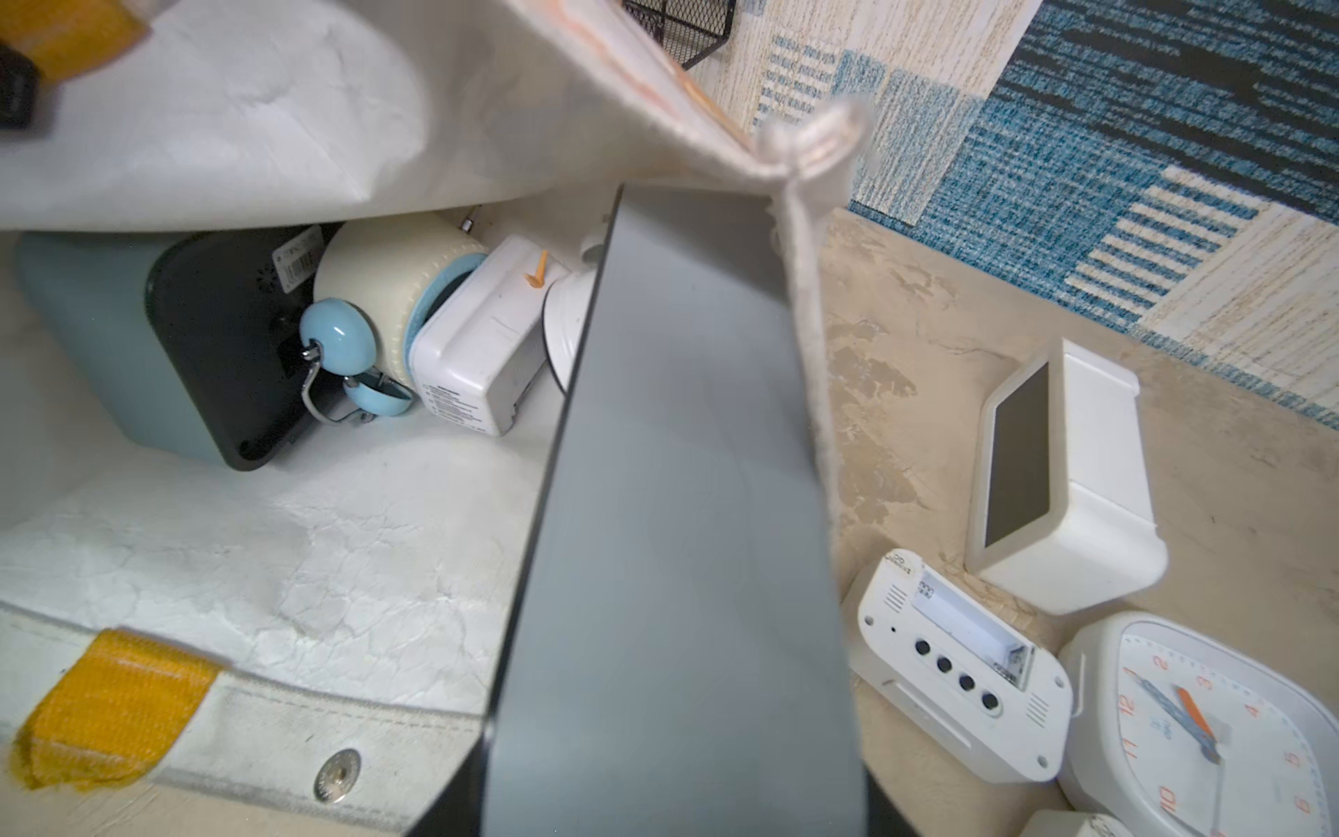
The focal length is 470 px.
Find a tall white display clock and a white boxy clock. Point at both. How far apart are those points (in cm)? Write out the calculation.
Tall white display clock: pixel (1065, 471), depth ≈ 22.1 cm
White boxy clock: pixel (485, 332), depth ≈ 22.9 cm
Offset across the image ≈ 28.3 cm
Depth offset = 22.9 − 22.1 = 0.8 cm
Distance = √(offset across the image² + depth offset²) = √(28.3² + 0.8²) = 28.3 cm
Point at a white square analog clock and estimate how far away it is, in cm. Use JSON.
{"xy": [1196, 723], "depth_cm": 19.7}
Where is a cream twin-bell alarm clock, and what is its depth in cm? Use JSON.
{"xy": [384, 289], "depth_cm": 21.8}
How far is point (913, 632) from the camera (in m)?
0.209
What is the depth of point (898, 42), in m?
0.408
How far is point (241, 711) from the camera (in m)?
0.184
